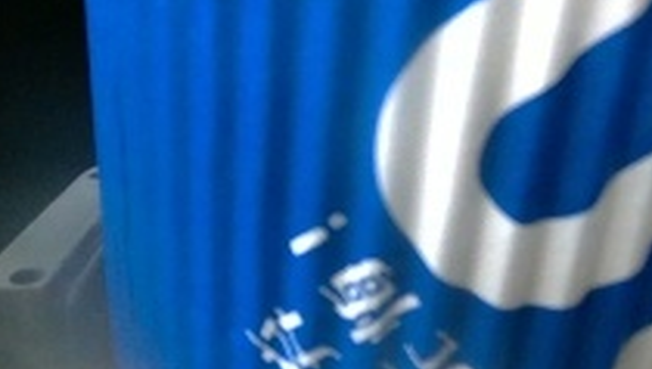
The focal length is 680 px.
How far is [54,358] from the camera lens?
0.071 m

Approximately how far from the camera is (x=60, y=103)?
123.0cm

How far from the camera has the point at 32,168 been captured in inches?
48.57

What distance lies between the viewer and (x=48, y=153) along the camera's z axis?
4.073 feet

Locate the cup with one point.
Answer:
(464, 184)

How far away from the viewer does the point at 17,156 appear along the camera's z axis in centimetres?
121.0

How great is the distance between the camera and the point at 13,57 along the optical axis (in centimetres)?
116.0

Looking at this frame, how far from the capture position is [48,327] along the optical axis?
70mm

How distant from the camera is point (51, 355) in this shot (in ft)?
0.232
